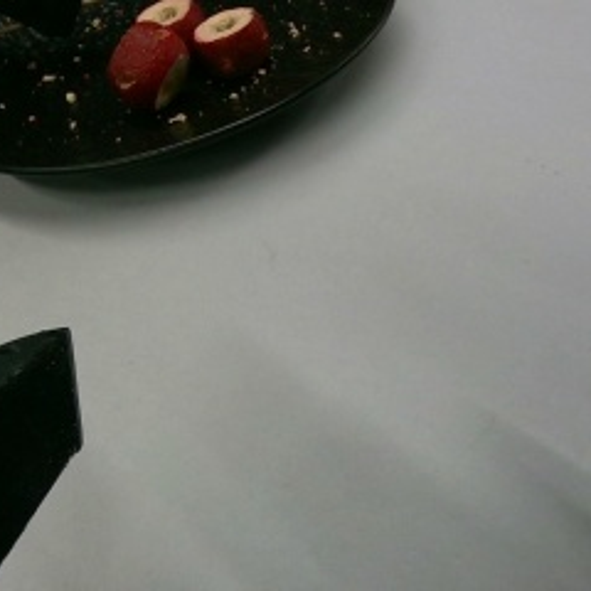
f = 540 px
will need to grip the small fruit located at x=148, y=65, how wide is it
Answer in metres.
0.029 metres
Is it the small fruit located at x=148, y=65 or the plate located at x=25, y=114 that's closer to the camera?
the small fruit
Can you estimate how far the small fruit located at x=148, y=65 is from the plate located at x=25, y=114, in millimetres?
67 millimetres
